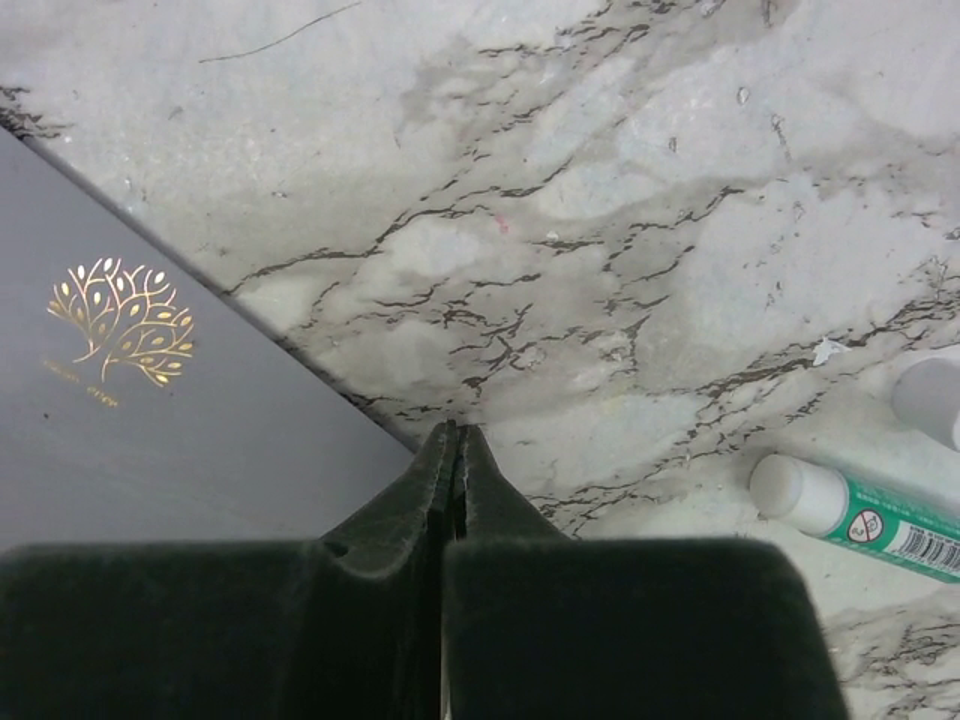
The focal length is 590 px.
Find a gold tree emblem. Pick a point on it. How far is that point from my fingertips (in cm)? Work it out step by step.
Where the fingertips would meet: at (461, 441), depth ≈ 14.9 cm
Gold tree emblem: at (123, 318), depth ≈ 13.5 cm
Ahead = object depth - fingertip depth = 13.5 - 14.9 = -1.4 cm
Right of the fingertips ≈ -7.8 cm
Down from the fingertips ≈ -3.0 cm
Distance = √(ahead² + right² + down²) = √((-1.4)² + (-7.8)² + (-3.0)²) = 8.5 cm
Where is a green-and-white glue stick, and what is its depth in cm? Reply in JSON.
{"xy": [863, 518], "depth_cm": 15.1}
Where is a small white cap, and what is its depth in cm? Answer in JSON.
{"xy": [930, 398], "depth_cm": 15.0}
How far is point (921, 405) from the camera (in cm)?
15.2
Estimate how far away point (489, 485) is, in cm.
10.4
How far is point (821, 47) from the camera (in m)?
0.131
